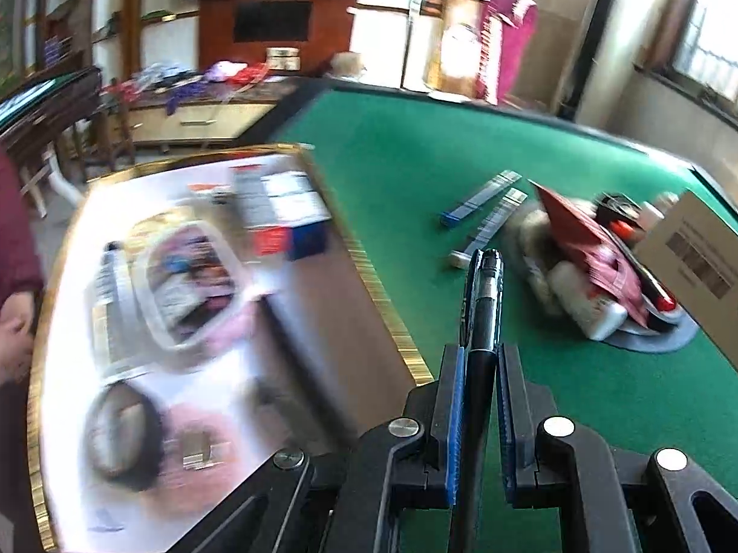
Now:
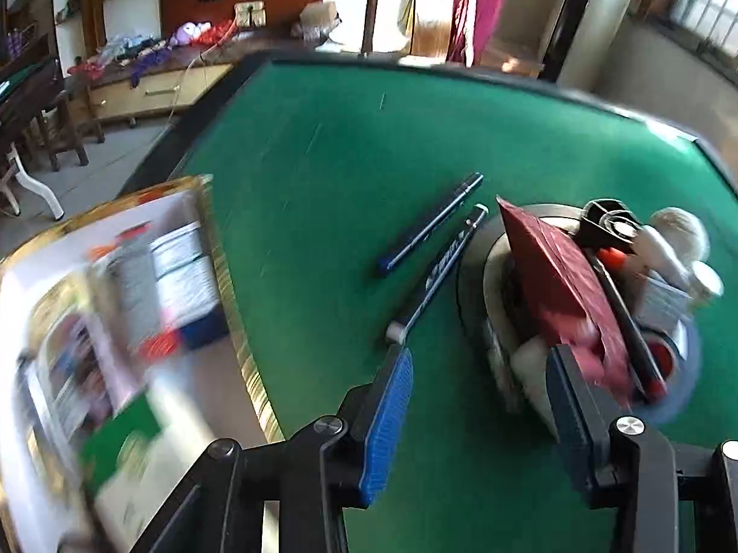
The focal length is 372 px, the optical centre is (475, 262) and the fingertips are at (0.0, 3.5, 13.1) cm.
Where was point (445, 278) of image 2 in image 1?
[495, 232]
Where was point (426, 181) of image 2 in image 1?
[471, 176]
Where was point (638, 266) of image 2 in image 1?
[642, 235]
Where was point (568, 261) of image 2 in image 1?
[588, 221]
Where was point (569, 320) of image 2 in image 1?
[591, 245]
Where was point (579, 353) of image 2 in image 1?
[601, 267]
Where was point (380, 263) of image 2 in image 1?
[444, 217]
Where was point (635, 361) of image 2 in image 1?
[645, 290]
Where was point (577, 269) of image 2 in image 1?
[595, 224]
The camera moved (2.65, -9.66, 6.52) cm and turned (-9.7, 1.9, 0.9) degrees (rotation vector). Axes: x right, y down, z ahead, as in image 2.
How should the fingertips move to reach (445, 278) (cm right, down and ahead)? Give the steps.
Match in image 1: (495, 232)
Lens distortion: small
Without the rotation = (495, 232) rotated by (9.7, -1.9, -0.9) degrees = (482, 167)
Shift in y = 167 - 278 = -111 px
Pixels from centre = 167 - 262 = -95 px
Depth = (focal length × move down - pixels from centre × move ahead) / shift = (372 × (-9.66) - (-95) × 6.52) / (-111) = (-3593.52 - (-619.4)) / (-111) = -2974.12 / (-111) = 26.8 cm
Right of the camera = (x - centre x) × depth / focal length = (445 - 475) × 26.8 / 372 = -2.2 cm
Down from the camera = (y - centre y) × depth / focal length = (278 - 262) × 26.8 / 372 = 1.2 cm
From the fingertips = (right, down, depth) - fingertips = (-2.2, 1.2, 26.8) - (0.0, 3.5, 13.1) = (-2.2, -2.3, 13.7) cm
Between the fingers? no
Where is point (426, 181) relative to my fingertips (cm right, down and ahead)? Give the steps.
Match in image 1: (471, 176)
Lens distortion: small
Without the rotation = (471, 176) rotated by (9.7, -1.9, -0.9) degrees = (456, 106)
Shift in y = 106 - 181 = -75 px
Pixels from centre = 106 - 262 = -156 px
Depth = (focal length × move down - pixels from centre × move ahead) / shift = (372 × (-9.66) - (-156) × 6.52) / (-75) = (-3593.52 - (-1017.12)) / (-75) = -2576.4 / (-75) = 34.4 cm
Right of the camera ≈ -4.6 cm
Down from the camera ≈ -7.7 cm
From the fingertips = (right, down, depth) - fingertips = (-4.6, -7.7, 34.4) - (0.0, 3.5, 13.1) = (-4.6, -11.2, 21.3) cm
Between the fingers? no
